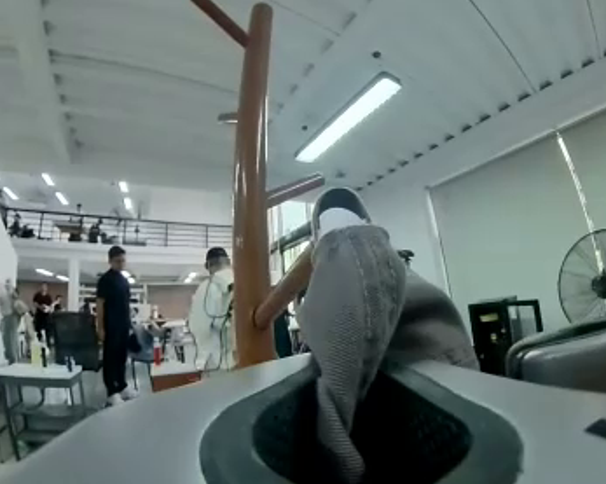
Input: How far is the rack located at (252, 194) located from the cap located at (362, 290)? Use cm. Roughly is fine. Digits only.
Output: 18
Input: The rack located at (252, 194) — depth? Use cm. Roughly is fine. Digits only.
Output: 24
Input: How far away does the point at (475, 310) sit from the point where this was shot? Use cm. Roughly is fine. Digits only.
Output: 210
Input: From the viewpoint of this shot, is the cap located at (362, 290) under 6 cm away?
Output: Nope
